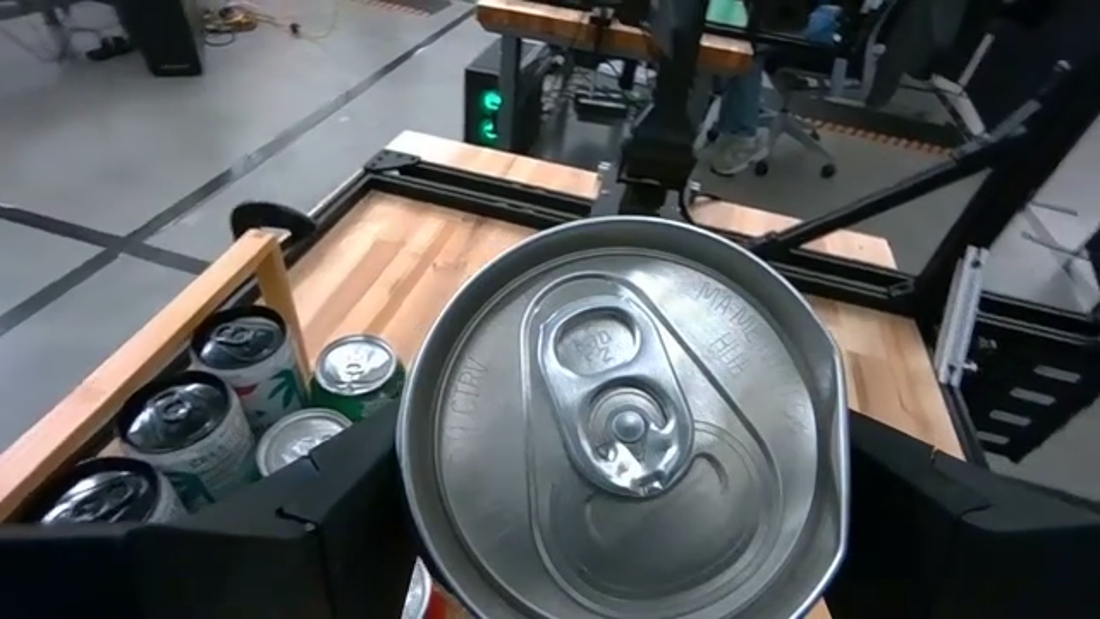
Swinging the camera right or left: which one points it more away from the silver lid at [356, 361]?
right

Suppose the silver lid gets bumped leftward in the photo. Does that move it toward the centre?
no

